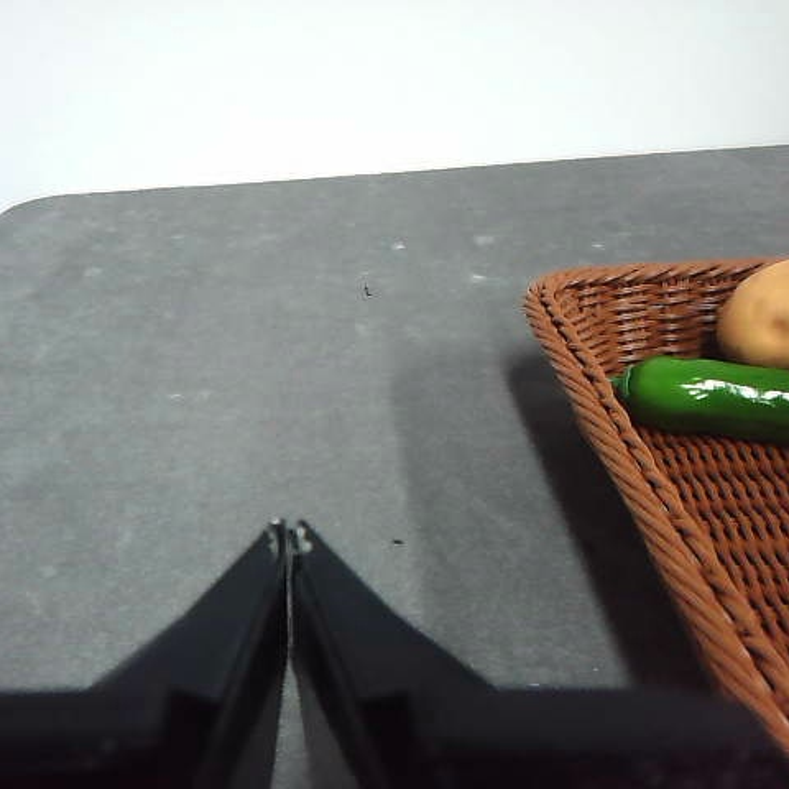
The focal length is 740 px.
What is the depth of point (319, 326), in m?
0.468
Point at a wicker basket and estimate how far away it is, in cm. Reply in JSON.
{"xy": [715, 502], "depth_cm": 29.3}
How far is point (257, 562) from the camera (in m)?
0.112
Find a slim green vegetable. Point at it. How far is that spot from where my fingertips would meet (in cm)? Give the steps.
Where the fingertips would meet: at (288, 546), depth ≈ 13.3 cm
Slim green vegetable: at (682, 395), depth ≈ 31.6 cm
Ahead = object depth - fingertip depth = 31.6 - 13.3 = 18.3 cm
Right of the fingertips ≈ 16.6 cm
Down from the fingertips ≈ -2.7 cm
Total distance = sqrt(ahead^2 + right^2 + down^2) = sqrt(18.3^2 + 16.6^2 + (-2.7)^2) = 24.9 cm
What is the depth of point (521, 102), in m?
0.697
